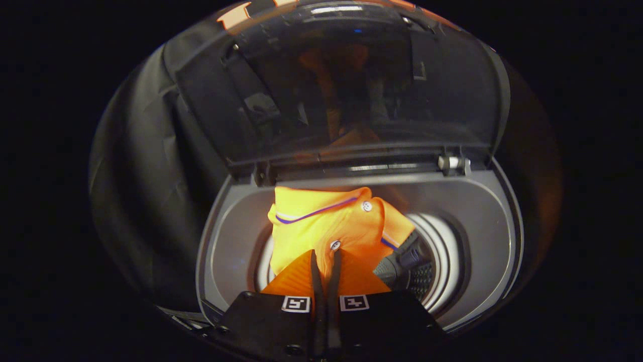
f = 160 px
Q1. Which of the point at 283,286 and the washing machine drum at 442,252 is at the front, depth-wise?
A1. The point at 283,286 is in front.

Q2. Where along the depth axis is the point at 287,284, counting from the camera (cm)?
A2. Around 8.0 cm.

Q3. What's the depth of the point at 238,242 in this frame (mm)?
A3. The camera is 165 mm from the point at 238,242.

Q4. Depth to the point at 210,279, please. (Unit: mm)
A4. The camera is 103 mm from the point at 210,279.

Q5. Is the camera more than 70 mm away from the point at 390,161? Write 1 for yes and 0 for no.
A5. 1

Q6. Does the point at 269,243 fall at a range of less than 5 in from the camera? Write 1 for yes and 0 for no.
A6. 0

